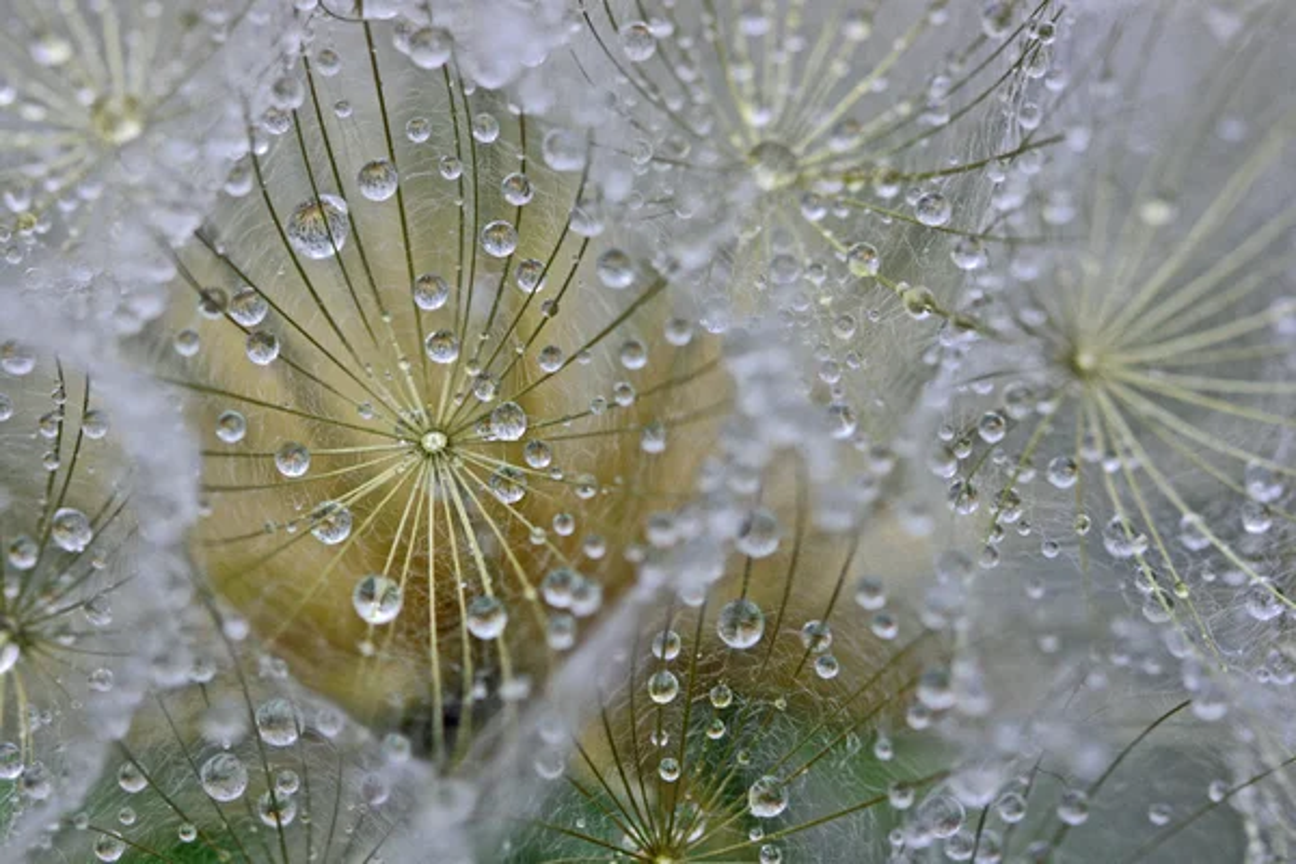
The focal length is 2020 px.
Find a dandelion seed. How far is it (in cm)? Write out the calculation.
Location: (420, 387)
Opposite edges: (368, 5), (459, 757)
Span in pixels = √((459 - 368)² + (757 - 5)²) = 757 px
Real span ≈ 2.7 cm
Depth = focal length · real span / span in pixels = 2020 · 2.7 / 757 = 7.2 cm
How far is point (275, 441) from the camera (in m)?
0.072
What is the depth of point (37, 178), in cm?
7.1
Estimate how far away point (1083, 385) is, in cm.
7.0
